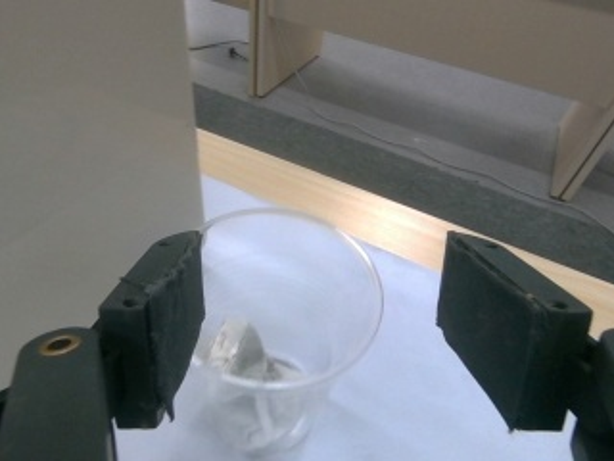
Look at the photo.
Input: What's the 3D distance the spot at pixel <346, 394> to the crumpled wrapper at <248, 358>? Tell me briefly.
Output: Around 6.0 cm.
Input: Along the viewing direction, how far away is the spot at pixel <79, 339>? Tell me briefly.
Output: 6.3 cm from the camera.
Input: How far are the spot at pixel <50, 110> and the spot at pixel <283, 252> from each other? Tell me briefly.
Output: ~9.3 cm
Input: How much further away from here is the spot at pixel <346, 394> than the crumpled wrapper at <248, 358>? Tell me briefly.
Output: by 3.0 cm
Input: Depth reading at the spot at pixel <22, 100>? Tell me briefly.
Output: 10.8 cm, roughly.
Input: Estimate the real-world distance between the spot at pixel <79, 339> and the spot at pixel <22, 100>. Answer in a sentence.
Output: I'd say 8.0 cm.
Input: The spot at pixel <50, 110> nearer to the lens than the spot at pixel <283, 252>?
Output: Yep.
